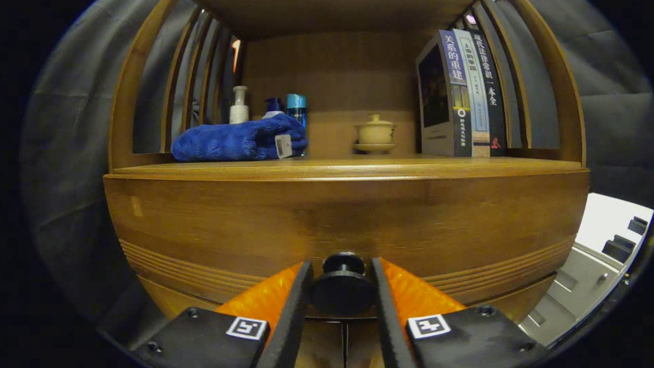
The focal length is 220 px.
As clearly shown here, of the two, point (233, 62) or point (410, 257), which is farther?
point (233, 62)

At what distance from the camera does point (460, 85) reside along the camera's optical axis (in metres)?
0.280

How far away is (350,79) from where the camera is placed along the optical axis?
0.519 metres

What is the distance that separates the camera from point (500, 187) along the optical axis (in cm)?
12.8

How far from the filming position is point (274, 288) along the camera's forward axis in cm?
10.8

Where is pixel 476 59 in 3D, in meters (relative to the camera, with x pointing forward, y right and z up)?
(0.265, 0.255, 0.245)

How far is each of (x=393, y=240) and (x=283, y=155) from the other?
24.8cm

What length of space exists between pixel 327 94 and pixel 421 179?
18.86 inches

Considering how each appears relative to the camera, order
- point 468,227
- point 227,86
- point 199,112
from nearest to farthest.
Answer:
1. point 468,227
2. point 199,112
3. point 227,86

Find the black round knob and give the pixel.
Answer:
[343, 286]

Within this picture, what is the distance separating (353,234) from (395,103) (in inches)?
19.18

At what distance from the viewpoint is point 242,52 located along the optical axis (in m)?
0.519

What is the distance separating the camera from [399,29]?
45.2cm

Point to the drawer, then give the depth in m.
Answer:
[343, 227], 0.143 m

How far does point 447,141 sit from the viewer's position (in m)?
0.328

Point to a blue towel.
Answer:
(237, 140)

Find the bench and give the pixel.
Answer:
(346, 168)

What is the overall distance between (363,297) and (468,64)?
0.405 meters

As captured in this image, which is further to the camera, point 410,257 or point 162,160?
point 162,160

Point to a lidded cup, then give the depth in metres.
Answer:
(375, 132), 0.444 metres

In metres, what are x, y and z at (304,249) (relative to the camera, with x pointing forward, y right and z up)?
(0.148, -0.016, -0.052)

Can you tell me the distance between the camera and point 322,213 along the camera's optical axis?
0.468ft
